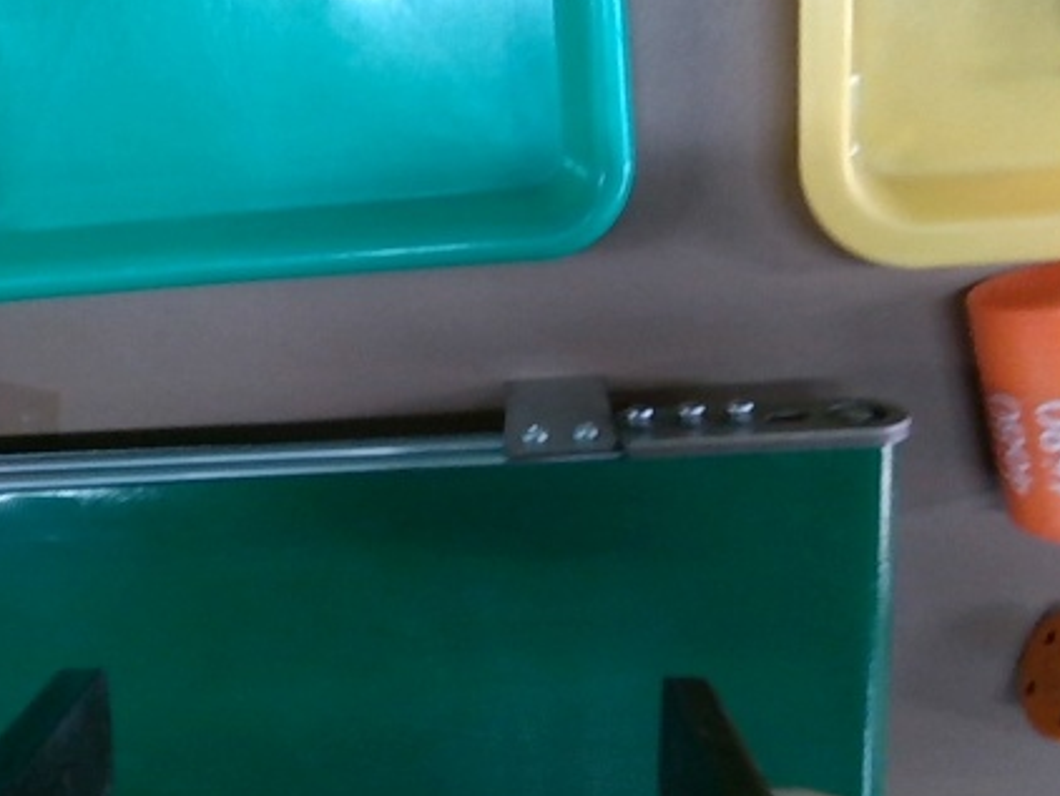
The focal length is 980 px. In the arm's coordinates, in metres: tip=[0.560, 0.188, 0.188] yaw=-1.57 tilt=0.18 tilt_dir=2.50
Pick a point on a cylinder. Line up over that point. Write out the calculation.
Cylinder: at (1058, 327)
Where the gripper would land: (467, 429)
Offset right in the image ≈ 0.178 m
Offset up in the image ≈ 0.030 m
Image right, in the arm's axes = (cos(yaw), sin(yaw)) = (cos(-1.57), sin(-1.57)) = (0.001, -1.000)
Image up, in the arm's axes = (-sin(yaw), cos(yaw)) = (1.000, 0.001)
Move = offset right · image right + offset up · image up = 0.178 · (0.001, -1.000) + 0.030 · (1.000, 0.001) = (0.030, -0.178) m
Target = tip + move = (0.560, 0.188) + (0.030, -0.178) = (0.590, 0.010) m
Length of the move = √(0.030² + (-0.178)²) = 0.181 m
Already lined up (within 0.02 m)? 0.181 ≥ 0.02, so no
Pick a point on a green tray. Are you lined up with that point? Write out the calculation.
Green tray: at (197, 13)
Where the gripper would land: (467, 429)
Offset right in the image ≈ -0.093 m
Offset up in the image ≈ 0.127 m
Image right, in the arm's axes = (cos(yaw), sin(yaw)) = (cos(-1.57), sin(-1.57)) = (0.001, -1.000)
Image up, in the arm's axes = (-sin(yaw), cos(yaw)) = (1.000, 0.001)
Move = offset right · image right + offset up · image up = -0.093 · (0.001, -1.000) + 0.127 · (1.000, 0.001) = (0.127, 0.093) m
Target = tip + move = (0.560, 0.188) + (0.127, 0.093) = (0.687, 0.281) m
Length of the move = √(0.127² + 0.093²) = 0.157 m
Lined up (within 0.02 m)? 0.157 ≥ 0.02, so no
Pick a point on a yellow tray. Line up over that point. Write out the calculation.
Yellow tray: at (958, 121)
Where the gripper would land: (467, 429)
Offset right in the image ≈ 0.154 m
Offset up in the image ≈ 0.090 m
Image right, in the arm's axes = (cos(yaw), sin(yaw)) = (cos(-1.57), sin(-1.57)) = (0.001, -1.000)
Image up, in the arm's axes = (-sin(yaw), cos(yaw)) = (1.000, 0.001)
Move = offset right · image right + offset up · image up = 0.154 · (0.001, -1.000) + 0.090 · (1.000, 0.001) = (0.090, -0.154) m
Target = tip + move = (0.560, 0.188) + (0.090, -0.154) = (0.650, 0.034) m
Length of the move = √(0.090² + (-0.154)²) = 0.178 m
Already lined up (within 0.02 m)? 0.178 ≥ 0.02, so no
